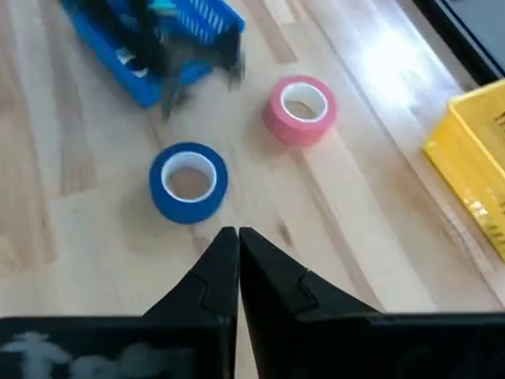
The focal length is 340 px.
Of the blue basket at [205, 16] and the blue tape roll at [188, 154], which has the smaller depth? the blue tape roll
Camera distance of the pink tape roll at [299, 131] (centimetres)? 29.2 centimetres
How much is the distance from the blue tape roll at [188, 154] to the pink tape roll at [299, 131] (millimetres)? 98 millimetres
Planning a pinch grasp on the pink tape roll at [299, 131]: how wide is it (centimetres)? 5.8 centimetres
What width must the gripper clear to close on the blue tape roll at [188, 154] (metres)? 0.058 metres
